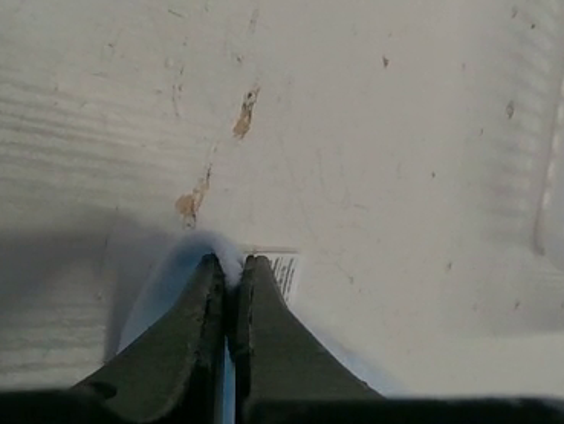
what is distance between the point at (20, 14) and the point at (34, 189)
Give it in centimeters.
I'd say 4.1 cm.
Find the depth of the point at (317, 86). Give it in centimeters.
About 19.9 cm.
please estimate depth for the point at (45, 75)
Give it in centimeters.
Approximately 14.0 cm.
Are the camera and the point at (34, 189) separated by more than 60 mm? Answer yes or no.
Yes.
